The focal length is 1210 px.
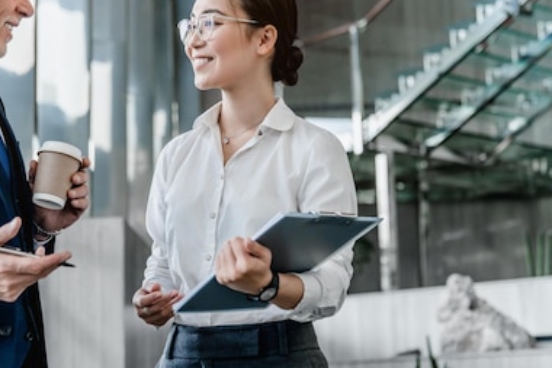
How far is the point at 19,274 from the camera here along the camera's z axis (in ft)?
4.39

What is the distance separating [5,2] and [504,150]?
626 cm

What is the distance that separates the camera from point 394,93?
7.59 metres

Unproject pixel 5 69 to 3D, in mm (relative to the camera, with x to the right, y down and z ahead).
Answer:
(-777, -329, 3432)

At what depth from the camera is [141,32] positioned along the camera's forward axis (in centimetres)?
569

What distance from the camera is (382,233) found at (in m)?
7.25

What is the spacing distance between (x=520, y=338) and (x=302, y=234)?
4.08 metres

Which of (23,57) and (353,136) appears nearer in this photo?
(23,57)

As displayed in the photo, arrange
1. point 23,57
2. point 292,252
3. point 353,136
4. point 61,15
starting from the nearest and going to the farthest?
point 292,252 → point 23,57 → point 61,15 → point 353,136

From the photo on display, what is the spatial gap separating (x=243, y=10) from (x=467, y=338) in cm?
383

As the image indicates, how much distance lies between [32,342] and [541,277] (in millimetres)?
5099

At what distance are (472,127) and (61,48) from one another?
13.3 feet

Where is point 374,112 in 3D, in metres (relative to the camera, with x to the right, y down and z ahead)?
(0.60, -0.44, 7.47)

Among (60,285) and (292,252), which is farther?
(60,285)

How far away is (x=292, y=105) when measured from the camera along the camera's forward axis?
7.59m

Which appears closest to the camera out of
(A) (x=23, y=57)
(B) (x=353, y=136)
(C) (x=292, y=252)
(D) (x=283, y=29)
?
(C) (x=292, y=252)

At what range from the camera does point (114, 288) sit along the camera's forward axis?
352 cm

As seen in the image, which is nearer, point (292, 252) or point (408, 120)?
point (292, 252)

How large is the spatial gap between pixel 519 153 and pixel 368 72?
106 cm

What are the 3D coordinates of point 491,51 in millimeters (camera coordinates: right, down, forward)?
(1344, -825, 7615)

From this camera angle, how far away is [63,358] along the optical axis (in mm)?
3468

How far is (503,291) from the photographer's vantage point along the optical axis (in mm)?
6120

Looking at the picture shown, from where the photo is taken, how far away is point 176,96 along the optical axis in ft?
21.4
